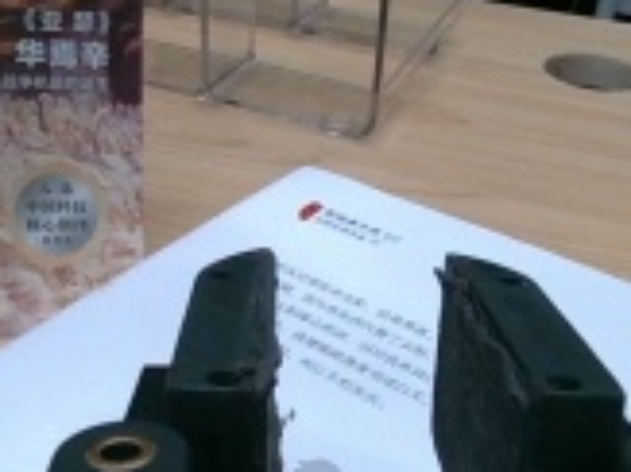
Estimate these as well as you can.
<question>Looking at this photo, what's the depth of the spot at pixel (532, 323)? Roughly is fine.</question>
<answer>9 cm.</answer>
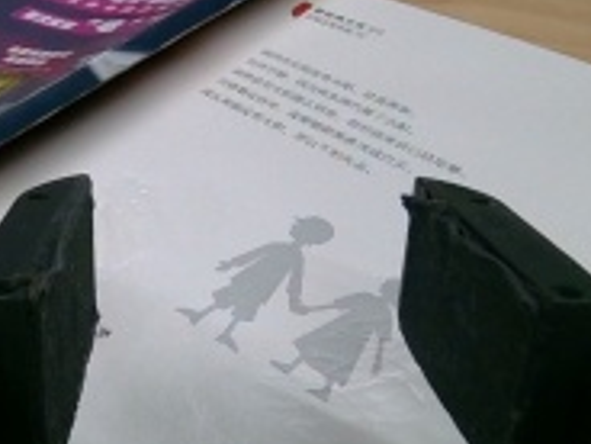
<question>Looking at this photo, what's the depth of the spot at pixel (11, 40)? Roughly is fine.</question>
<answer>25 cm.</answer>
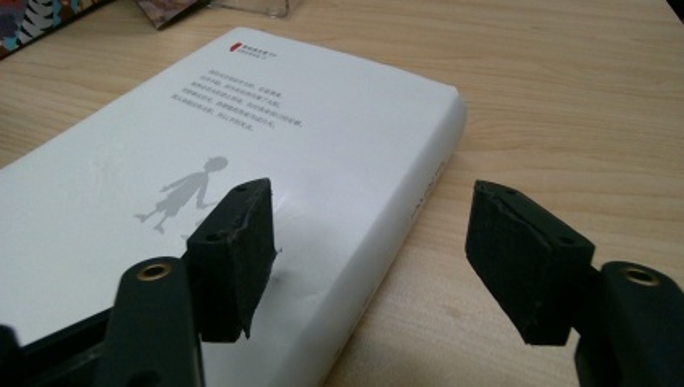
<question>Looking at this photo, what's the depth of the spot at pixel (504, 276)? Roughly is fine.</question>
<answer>8 cm.</answer>
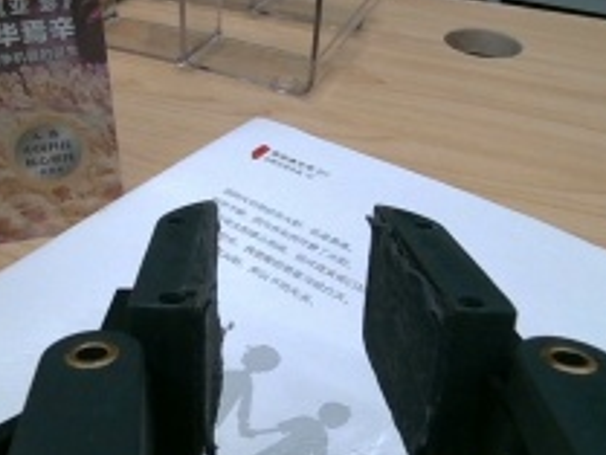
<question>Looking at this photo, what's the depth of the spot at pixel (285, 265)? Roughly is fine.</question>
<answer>18 cm.</answer>
